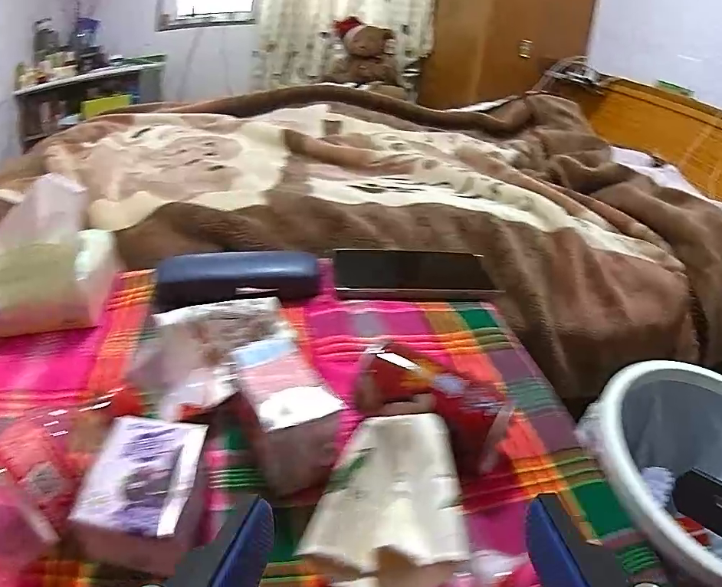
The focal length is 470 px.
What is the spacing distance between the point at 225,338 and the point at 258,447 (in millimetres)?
93

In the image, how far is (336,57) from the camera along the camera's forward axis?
233.5cm

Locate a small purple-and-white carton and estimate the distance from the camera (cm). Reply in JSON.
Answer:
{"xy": [140, 485], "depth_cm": 18.1}

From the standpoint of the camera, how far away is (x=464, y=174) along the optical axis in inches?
34.48

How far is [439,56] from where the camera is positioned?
2.166 meters

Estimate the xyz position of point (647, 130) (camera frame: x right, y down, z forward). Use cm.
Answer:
(97.2, -62.2, 137.8)

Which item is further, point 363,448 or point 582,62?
point 582,62

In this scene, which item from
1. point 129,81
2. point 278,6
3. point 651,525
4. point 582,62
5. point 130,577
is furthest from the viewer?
point 278,6

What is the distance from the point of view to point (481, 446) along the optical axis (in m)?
0.221

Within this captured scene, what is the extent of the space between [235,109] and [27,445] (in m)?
1.443

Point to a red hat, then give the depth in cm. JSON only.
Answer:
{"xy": [346, 27], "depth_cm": 225.8}

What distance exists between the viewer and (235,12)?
7.151 ft

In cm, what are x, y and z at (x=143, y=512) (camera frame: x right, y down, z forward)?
(-9.4, 8.7, 16.9)

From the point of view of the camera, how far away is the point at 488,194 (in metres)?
0.820

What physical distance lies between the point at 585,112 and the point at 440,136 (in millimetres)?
830

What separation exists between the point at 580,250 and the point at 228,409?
0.609 meters

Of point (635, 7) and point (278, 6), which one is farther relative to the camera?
point (278, 6)

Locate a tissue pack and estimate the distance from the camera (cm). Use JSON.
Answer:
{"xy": [41, 293], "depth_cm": 31.2}

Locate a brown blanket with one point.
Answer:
(408, 186)

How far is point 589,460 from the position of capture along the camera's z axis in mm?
255

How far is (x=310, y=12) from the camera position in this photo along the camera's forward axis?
217.2 cm

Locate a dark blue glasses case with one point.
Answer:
[236,278]
